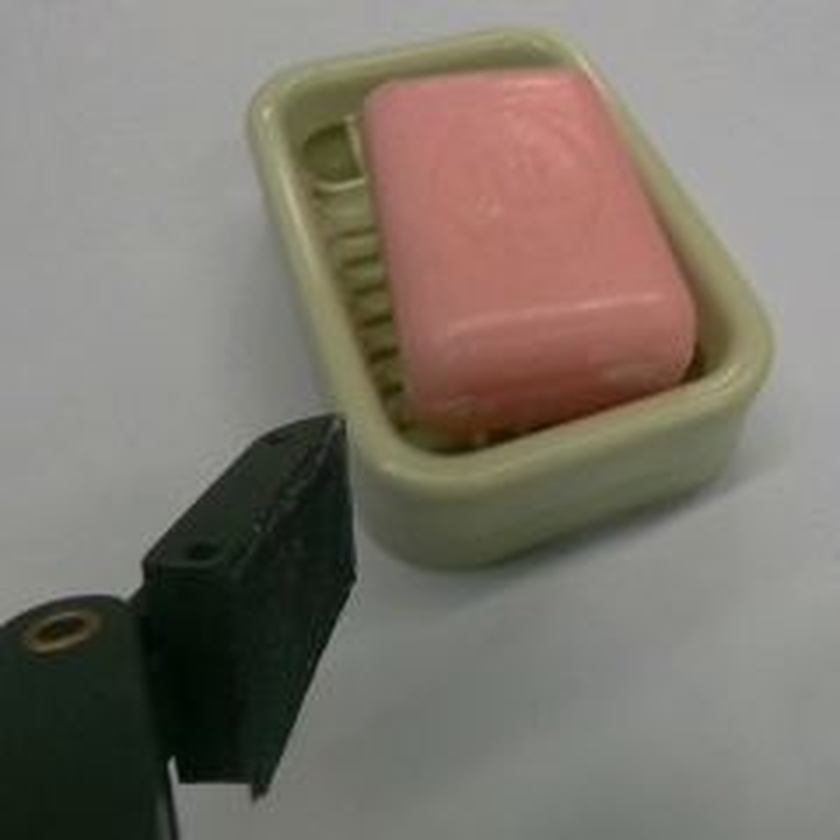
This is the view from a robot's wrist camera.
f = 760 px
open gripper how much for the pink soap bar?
My estimate is 52mm.
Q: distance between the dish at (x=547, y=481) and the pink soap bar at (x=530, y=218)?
~48mm
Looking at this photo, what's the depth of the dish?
Around 135mm.
